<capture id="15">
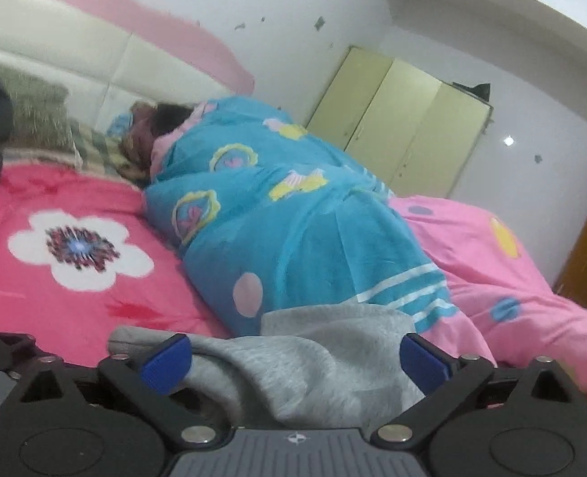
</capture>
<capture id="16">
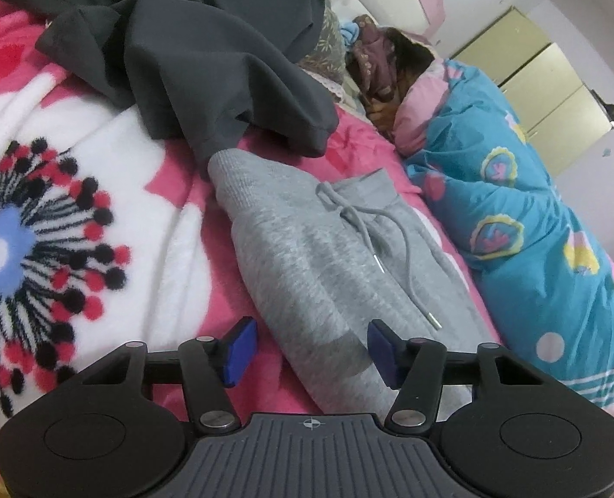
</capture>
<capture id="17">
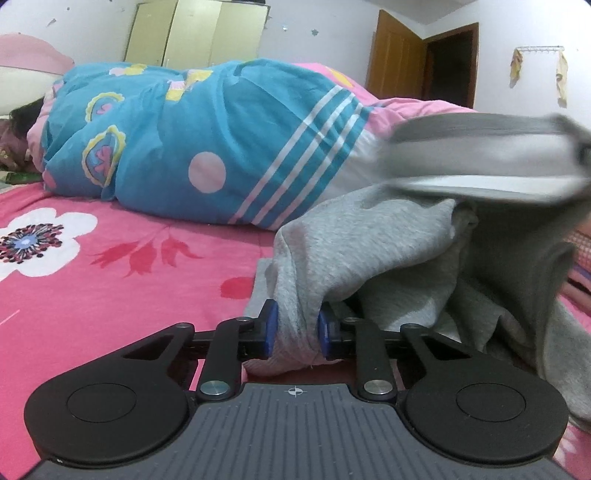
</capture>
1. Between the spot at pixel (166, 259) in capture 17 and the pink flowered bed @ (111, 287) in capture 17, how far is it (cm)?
Approximately 8.5 cm.
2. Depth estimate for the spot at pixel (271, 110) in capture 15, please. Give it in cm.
99.8 cm.
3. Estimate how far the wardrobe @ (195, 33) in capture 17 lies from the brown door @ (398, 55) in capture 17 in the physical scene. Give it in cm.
I'd say 174.4 cm.
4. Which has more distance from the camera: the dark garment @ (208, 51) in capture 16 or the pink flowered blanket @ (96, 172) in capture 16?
That's the dark garment.
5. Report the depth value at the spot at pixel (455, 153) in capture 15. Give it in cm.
Estimated at 189.1 cm.
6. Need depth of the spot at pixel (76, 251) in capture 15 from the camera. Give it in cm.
45.3 cm or so.
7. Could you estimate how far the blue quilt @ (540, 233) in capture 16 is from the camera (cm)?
Roughly 52.6 cm from the viewpoint.
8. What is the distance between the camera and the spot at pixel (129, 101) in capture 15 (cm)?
Estimated at 102.2 cm.
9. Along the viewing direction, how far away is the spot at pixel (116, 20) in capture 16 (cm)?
Its depth is about 15.7 cm.
